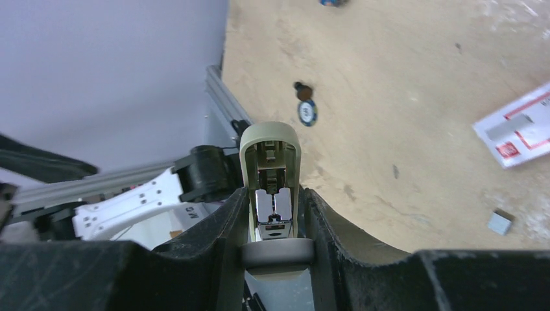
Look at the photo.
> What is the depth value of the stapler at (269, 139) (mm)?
125
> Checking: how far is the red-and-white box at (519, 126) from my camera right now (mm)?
184
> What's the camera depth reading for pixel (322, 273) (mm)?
94
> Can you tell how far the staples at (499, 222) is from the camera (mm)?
214
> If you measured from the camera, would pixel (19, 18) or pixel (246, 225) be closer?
pixel (246, 225)
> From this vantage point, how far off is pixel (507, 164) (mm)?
194
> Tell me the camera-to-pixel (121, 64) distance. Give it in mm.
559
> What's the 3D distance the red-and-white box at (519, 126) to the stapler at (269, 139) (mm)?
173
